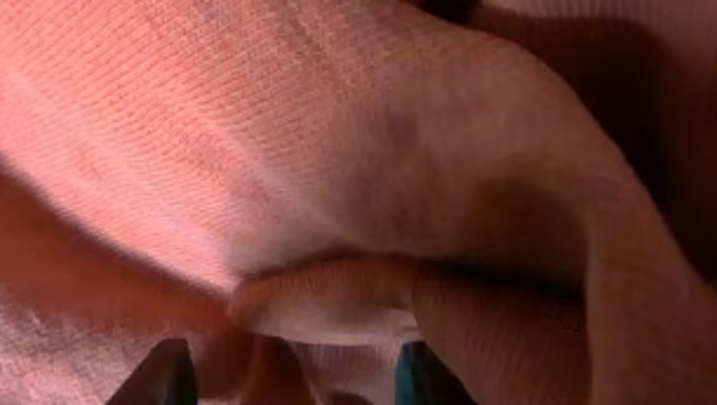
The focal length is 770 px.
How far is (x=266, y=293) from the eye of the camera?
10.2 centimetres

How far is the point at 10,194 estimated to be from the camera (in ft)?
0.39

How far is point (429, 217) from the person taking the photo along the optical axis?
0.292 feet

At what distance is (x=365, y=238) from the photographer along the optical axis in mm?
94

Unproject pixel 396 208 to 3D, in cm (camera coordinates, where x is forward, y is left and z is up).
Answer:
(8.9, -0.4, 0.0)

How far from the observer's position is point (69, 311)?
4.50 inches

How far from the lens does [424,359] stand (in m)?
0.09

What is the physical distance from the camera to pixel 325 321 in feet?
0.33

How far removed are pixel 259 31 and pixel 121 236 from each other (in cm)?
4.7

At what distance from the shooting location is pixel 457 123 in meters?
0.08

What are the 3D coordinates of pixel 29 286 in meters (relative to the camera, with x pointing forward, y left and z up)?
(0.115, 0.051, -0.013)

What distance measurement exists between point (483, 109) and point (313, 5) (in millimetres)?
21

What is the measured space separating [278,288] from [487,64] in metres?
0.04

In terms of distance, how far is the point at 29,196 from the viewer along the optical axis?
0.12m

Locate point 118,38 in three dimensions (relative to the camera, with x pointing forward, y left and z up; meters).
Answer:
(0.086, 0.028, 0.019)

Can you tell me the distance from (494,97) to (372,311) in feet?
0.10

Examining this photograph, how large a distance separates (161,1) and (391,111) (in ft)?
0.09

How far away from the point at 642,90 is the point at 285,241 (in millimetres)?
46
